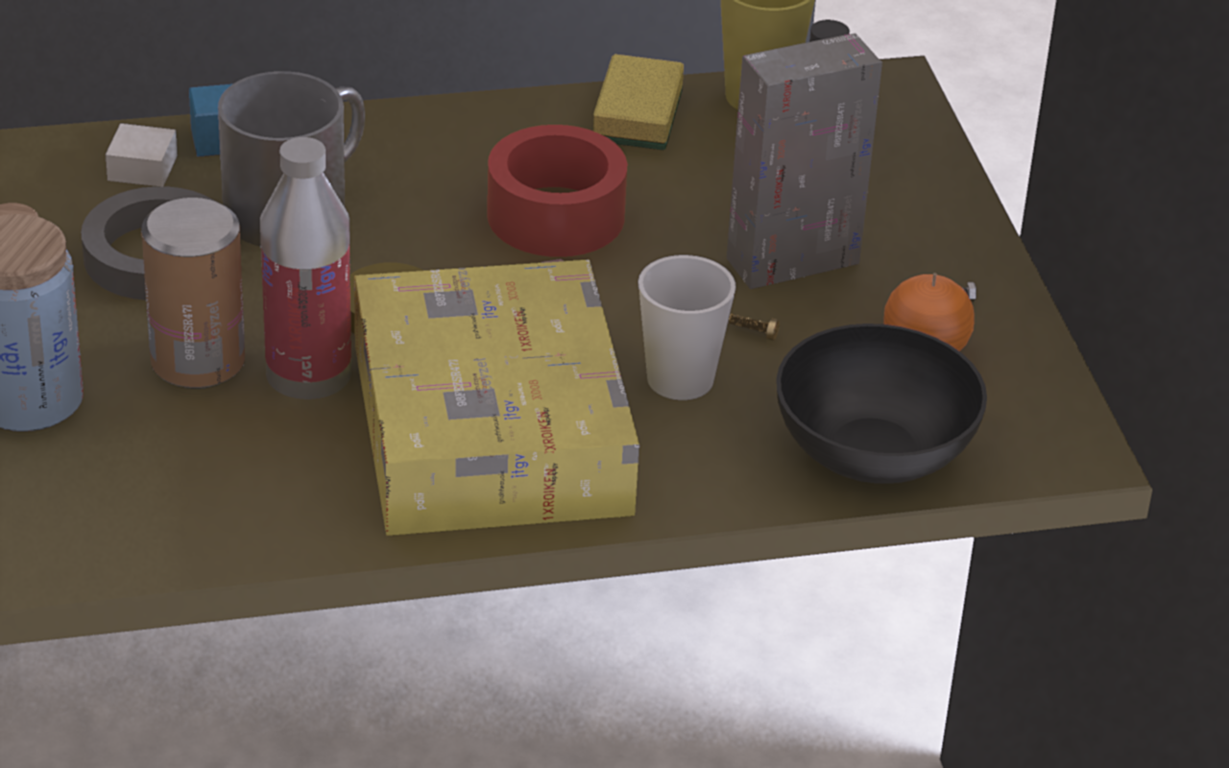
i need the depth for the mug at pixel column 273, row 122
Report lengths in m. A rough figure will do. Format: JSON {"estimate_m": 2.3}
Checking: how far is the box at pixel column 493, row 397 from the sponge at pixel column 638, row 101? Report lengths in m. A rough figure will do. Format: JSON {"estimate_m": 0.4}
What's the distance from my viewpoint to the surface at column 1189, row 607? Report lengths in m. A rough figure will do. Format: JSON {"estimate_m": 2.4}
